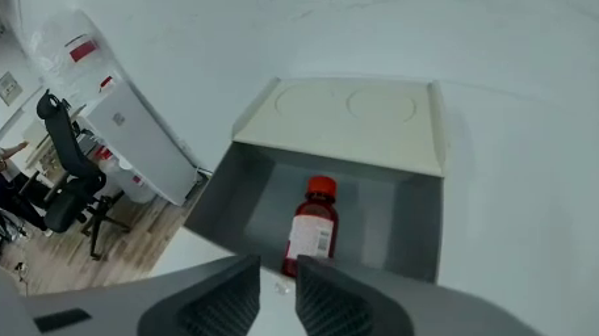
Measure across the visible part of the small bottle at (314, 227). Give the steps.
True size ≈ 4.4 cm
Opposite edges: (293, 222), (337, 233)
Size in pixels = √((337 − 293)² + (233 − 222)²) = 45 px
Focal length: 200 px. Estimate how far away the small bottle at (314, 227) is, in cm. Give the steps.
Distance from the camera = focal length × true size ÷ size in pixels = 200 × 4.4 ÷ 45 = 19.6 cm
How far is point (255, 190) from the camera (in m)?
0.28
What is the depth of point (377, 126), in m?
0.20
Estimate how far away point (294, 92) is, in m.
0.28
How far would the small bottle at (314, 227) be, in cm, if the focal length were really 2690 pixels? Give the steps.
Distance from the camera = focal length × true size ÷ size in pixels = 2690 × 4.4 ÷ 45 = 263.0 cm
